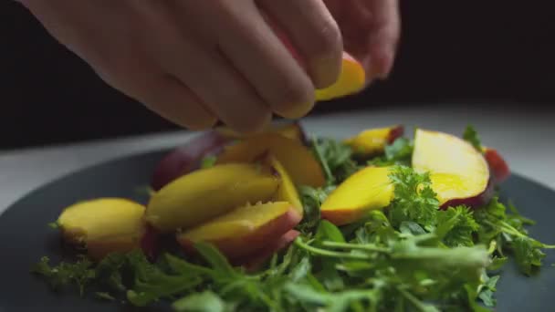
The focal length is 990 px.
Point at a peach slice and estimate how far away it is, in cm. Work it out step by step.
Pixel: (209, 194)
Edges: (145, 215), (273, 174)
Span in pixels = √((273 - 145)² + (215 - 174)²) = 134 px
Real span ≈ 6.0 cm
Depth = focal length · real span / span in pixels = 990 · 6.0 / 134 = 44.3 cm
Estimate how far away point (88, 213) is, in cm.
47.3
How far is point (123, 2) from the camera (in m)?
0.384
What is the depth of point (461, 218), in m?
0.439
